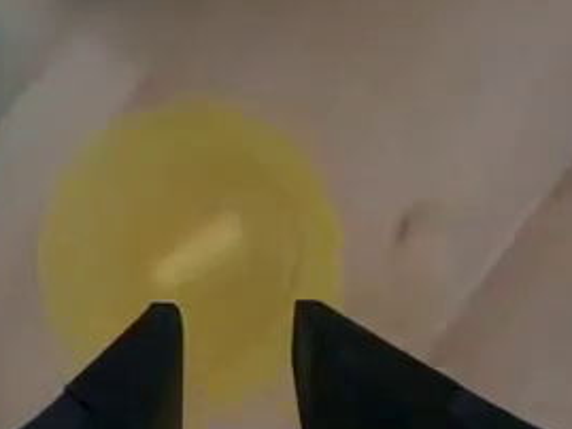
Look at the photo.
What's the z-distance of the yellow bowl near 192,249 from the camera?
30.7 cm
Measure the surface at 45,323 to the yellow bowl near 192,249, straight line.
7.7 cm
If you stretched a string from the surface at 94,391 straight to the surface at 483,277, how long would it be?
25.6 cm
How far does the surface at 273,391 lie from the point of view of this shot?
30.3 cm
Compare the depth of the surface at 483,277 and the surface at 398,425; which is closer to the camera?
the surface at 398,425
